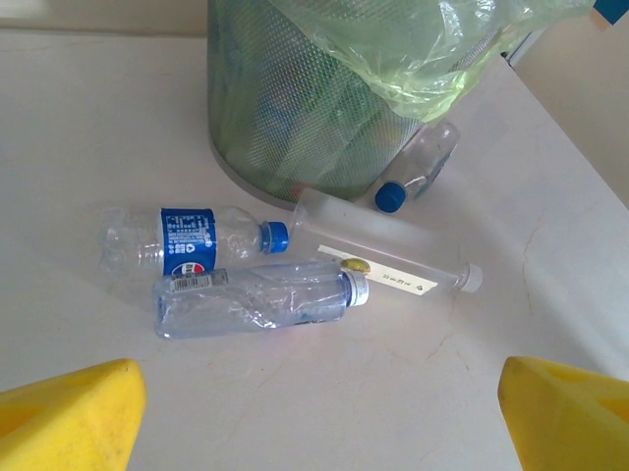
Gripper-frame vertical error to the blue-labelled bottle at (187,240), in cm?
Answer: Down by 6.6 centimeters.
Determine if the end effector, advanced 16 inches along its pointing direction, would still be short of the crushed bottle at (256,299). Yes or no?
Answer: No.
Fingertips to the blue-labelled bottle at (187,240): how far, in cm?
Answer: 24.1 centimeters.
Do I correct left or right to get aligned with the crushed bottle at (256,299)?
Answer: Left.
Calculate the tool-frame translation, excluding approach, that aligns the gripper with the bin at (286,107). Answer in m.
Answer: Left by 0.026 meters / up by 0.031 meters.
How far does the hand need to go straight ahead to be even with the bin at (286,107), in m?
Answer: 0.246 meters.
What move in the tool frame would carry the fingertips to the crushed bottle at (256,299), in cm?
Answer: Left by 5.0 centimeters / down by 10.9 centimeters / forward by 18.7 centimeters.
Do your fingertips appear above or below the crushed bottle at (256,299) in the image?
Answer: Below.
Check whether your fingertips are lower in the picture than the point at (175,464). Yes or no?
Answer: No.
